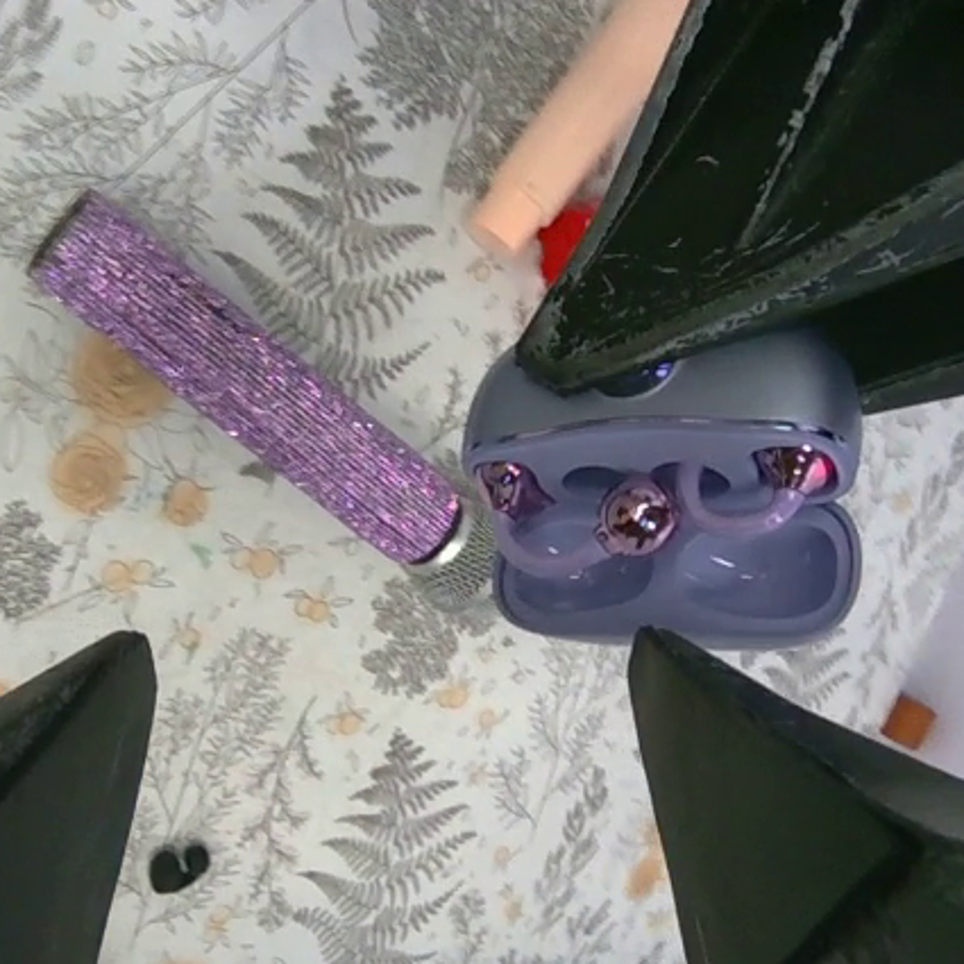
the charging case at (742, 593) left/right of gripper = right
